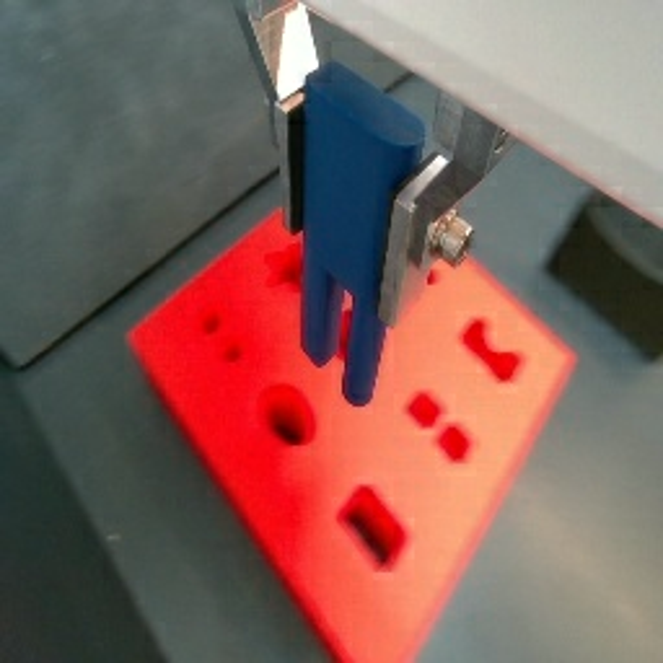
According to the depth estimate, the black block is 36.7 centimetres from the camera.
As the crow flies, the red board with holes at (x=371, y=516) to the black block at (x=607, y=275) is 28.2 centimetres.
